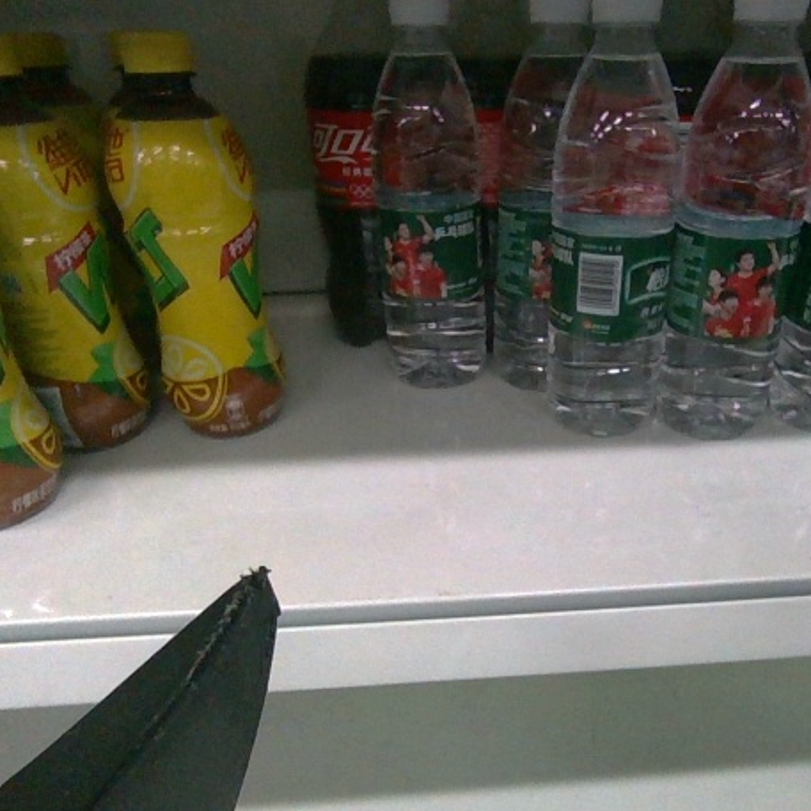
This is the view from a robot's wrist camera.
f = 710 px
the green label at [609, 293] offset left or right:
Right by 4.7 centimetres.
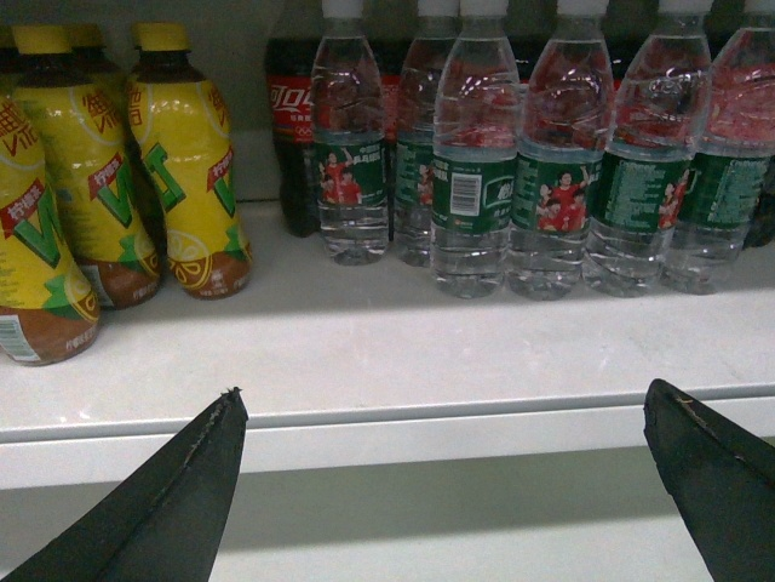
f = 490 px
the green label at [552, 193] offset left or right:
Right by 10.4 centimetres.
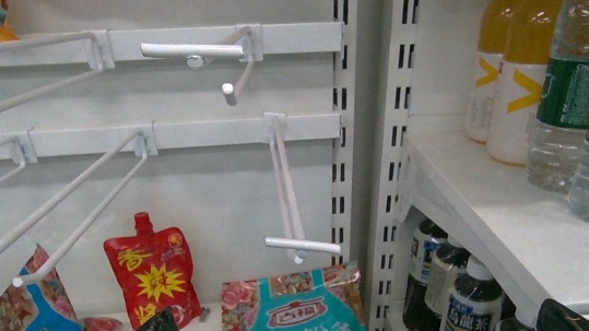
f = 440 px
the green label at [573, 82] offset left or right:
Right by 20.7 centimetres.
